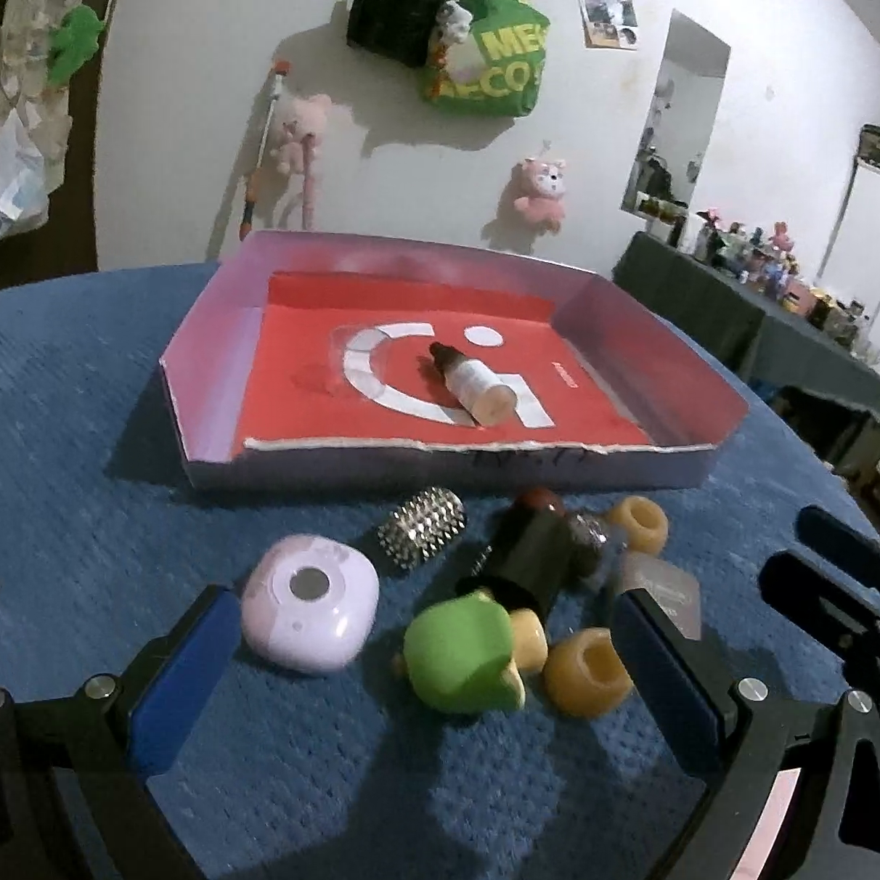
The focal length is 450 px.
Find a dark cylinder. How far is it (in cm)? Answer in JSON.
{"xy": [526, 563], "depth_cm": 15.3}
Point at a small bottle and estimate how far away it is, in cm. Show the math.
Location: (473, 382)
Endpoints: (453, 395), (488, 366)
Span in the image = sqrt((488 - 453)**2 + (395 - 366)**2) = 45 px
Real span ~ 2.7 cm
Distance = focal length * real span / span in the image = 450 * 2.7 / 45 = 27.0 cm
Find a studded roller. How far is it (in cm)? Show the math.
Location: (421, 531)
Endpoints: (386, 554), (459, 499)
Span in the image = sqrt((459 - 386)**2 + (554 - 499)**2) = 91 px
Real span ~ 3.8 cm
Distance = focal length * real span / span in the image = 450 * 3.8 / 91 = 18.8 cm
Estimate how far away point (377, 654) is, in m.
0.153
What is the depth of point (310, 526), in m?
0.190
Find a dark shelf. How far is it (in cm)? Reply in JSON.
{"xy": [755, 313], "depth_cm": 86.7}
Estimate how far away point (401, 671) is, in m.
0.144
